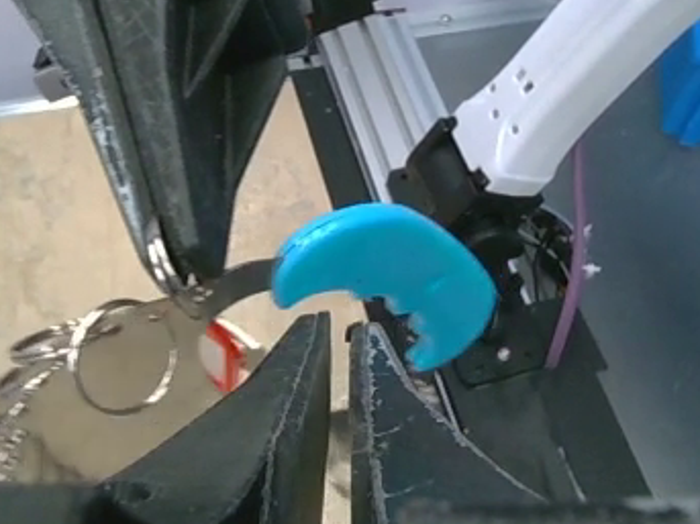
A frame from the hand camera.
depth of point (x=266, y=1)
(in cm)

20.3 centimeters

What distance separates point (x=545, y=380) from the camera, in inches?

23.5 inches

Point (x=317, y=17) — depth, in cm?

31.2 centimeters

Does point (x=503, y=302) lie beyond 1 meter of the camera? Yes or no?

no

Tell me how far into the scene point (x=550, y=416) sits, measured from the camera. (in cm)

58.4 centimeters

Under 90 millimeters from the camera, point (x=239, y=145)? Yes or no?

no

